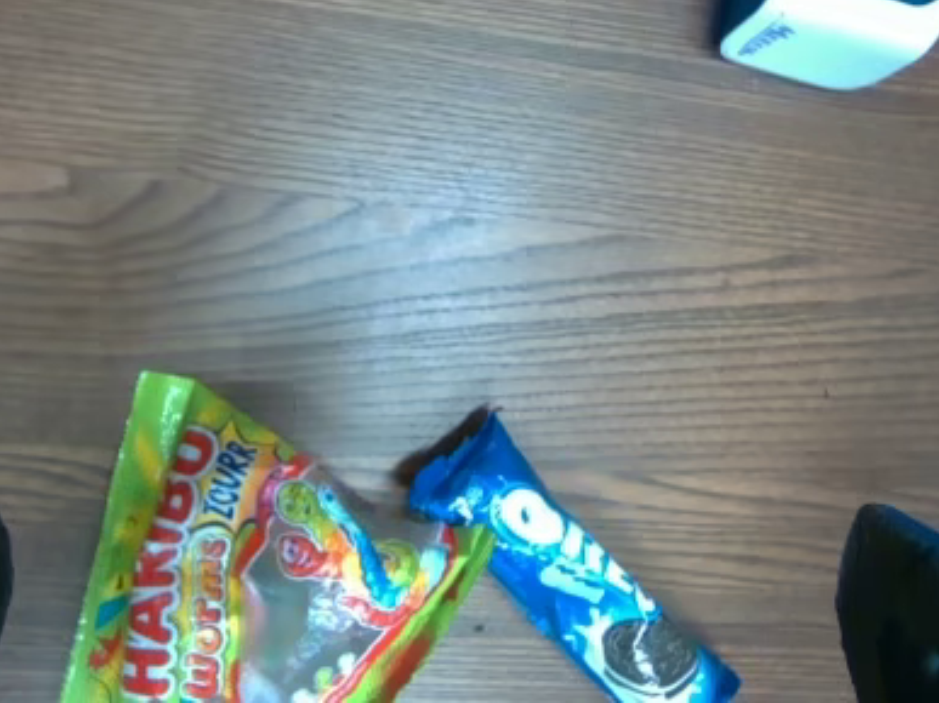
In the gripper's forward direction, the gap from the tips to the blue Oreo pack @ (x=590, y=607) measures 178 millimeters.
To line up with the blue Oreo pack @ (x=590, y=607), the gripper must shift right.
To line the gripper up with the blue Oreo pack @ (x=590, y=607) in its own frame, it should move 79 millimeters right and 218 millimeters down.
